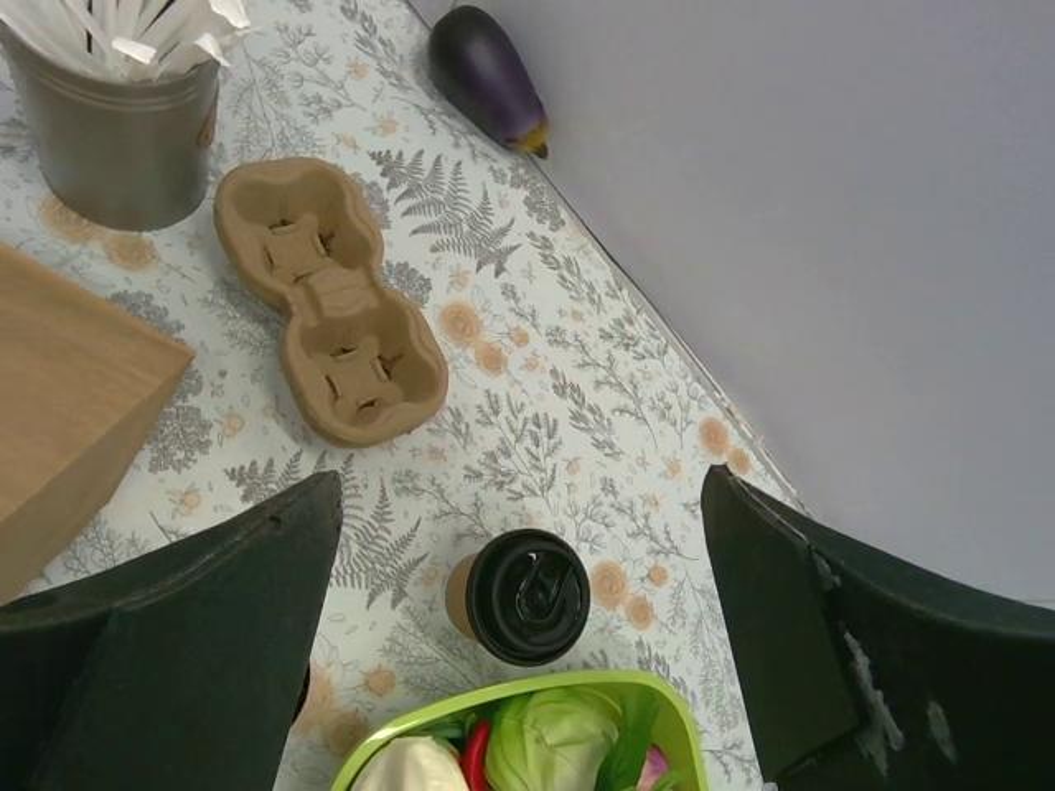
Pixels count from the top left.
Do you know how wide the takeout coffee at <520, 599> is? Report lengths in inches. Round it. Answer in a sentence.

The true width of the takeout coffee at <520, 599> is 3 in.

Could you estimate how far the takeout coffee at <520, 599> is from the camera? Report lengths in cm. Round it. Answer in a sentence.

The takeout coffee at <520, 599> has a depth from the camera of 42 cm.

